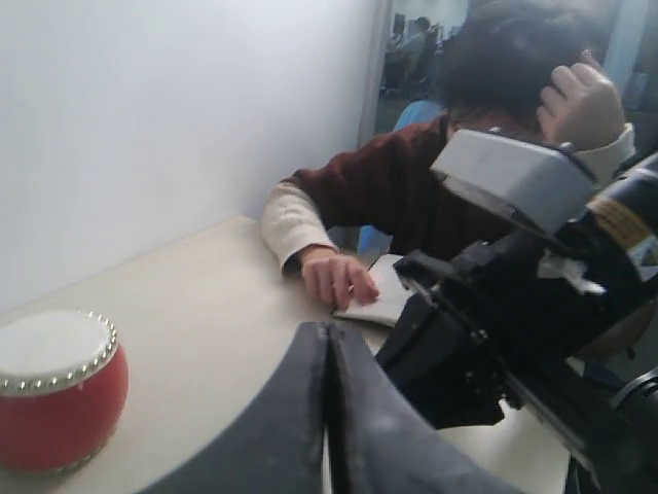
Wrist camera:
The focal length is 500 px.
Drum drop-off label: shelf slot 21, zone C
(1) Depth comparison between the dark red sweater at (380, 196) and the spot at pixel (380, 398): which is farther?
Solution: dark red sweater at (380, 196)
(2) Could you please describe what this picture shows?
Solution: A person in a dark red top with pale sleeves sits at a light-coloured table with one hand by a white book or pad, while a red drum with a white top stands on the table and black robotic equipment is in the foreground.
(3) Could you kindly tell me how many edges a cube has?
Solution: 12 edges
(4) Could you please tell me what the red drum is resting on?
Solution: The light-coloured table
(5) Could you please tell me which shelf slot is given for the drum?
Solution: Slot 21
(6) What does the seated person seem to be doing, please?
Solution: Apparently reading or looking down at a book or pad
